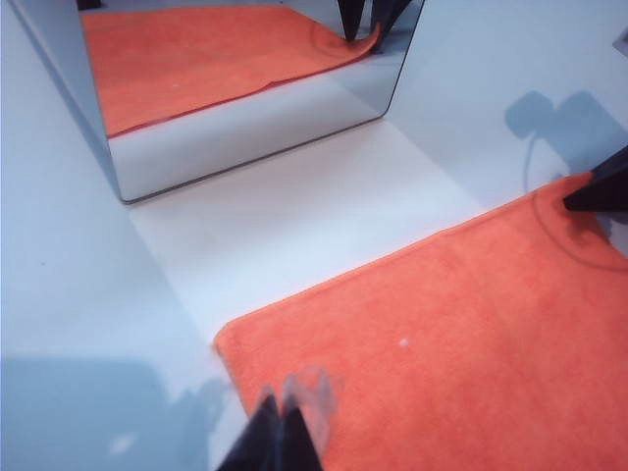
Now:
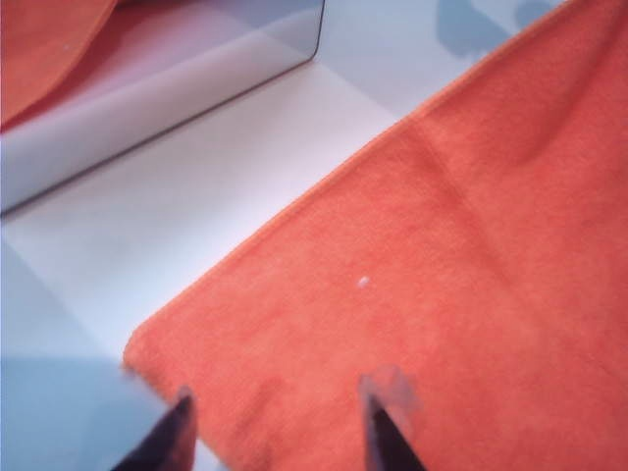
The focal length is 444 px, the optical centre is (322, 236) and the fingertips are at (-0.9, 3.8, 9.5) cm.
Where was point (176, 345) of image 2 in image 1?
[253, 344]
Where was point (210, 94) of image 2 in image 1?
[295, 135]
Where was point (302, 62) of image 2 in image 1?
[374, 118]
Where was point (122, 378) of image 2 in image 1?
[209, 355]
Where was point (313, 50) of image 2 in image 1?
[384, 109]
